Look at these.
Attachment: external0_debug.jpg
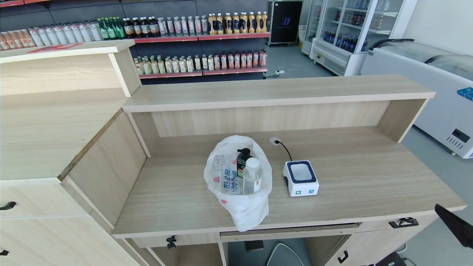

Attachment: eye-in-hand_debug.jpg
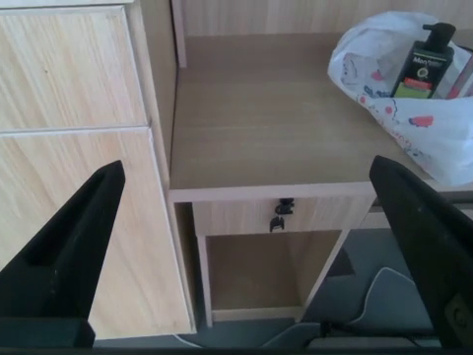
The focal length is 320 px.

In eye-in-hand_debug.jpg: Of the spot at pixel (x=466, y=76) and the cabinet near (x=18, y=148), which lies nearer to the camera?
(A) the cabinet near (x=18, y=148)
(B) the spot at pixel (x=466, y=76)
A
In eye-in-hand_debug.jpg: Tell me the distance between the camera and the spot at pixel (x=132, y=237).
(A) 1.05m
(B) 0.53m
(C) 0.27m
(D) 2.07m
B
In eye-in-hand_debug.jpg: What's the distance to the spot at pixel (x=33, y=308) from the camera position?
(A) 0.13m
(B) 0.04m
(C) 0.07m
C
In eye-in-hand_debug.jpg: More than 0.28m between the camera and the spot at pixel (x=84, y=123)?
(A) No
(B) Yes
B
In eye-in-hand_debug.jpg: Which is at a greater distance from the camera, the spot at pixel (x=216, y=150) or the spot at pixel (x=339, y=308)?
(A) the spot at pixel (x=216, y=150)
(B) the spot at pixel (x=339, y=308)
B
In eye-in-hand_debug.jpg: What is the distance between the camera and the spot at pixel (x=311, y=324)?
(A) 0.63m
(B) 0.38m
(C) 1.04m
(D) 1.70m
C
